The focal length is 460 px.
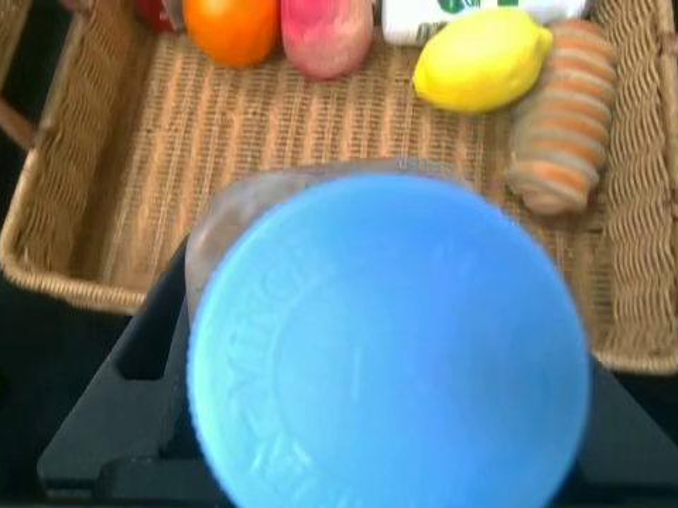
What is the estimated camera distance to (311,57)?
328 mm

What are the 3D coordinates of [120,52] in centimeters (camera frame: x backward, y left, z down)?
(-35.7, 17.6, -16.3)

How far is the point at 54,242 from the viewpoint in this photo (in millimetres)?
299

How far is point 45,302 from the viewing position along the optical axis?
12.48 inches

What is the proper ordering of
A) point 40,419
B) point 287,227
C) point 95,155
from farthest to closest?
point 95,155 > point 40,419 > point 287,227

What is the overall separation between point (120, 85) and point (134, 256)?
0.146 meters

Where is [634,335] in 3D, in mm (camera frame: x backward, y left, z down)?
(-294, -181, 50)

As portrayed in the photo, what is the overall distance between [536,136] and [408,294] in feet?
1.007

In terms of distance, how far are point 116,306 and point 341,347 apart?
301 millimetres

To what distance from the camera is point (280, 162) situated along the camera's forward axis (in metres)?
0.350

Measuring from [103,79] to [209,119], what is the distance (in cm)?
8.5

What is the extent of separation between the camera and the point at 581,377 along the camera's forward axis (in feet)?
0.199

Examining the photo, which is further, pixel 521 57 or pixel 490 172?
pixel 490 172

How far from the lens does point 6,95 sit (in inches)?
14.32

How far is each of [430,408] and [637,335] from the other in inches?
11.50

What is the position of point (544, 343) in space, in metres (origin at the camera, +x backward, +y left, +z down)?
(-0.060, -0.026, 0.011)

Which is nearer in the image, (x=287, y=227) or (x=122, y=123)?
(x=287, y=227)

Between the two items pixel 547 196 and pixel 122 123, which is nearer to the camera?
pixel 547 196

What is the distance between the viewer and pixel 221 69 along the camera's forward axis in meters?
0.372

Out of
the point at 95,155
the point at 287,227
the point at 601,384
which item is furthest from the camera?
the point at 95,155

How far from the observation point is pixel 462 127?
36.4 cm

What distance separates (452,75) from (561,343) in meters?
0.290

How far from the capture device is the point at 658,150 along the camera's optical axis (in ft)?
0.990
